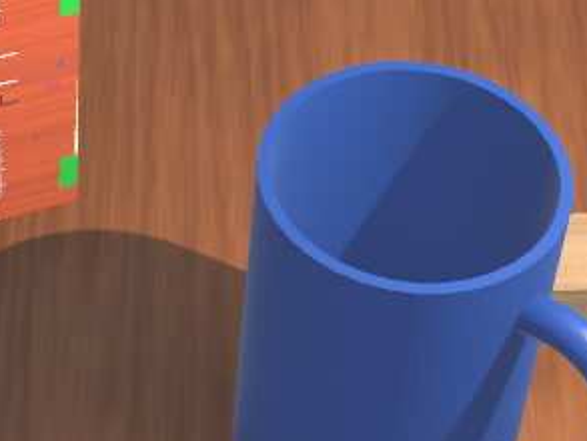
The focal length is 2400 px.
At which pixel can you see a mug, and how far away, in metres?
[401, 365], 0.545 metres

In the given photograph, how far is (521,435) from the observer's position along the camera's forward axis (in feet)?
2.064

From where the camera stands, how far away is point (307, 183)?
0.589 metres

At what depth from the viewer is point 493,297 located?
533mm

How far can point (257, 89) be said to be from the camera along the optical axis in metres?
0.707
